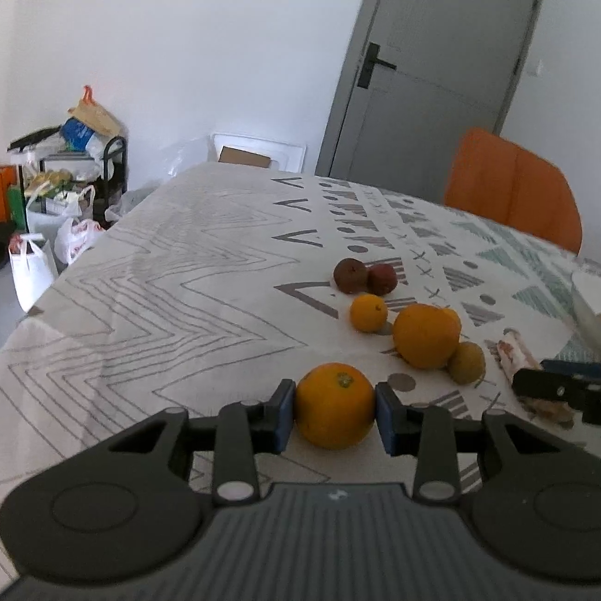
Query: For this image, determine the depth of the small orange at x=369, y=311.
Result: 8.6in
Query: Okay, the red fruit at x=382, y=276 versus the small round yellow-brown fruit at x=467, y=366: which one's closer to the camera?
Result: The small round yellow-brown fruit
Query: the small orange at x=369, y=311, width
Result: 1.0in
Query: depth from camera for the white plate at x=593, y=295
Result: 14.3in
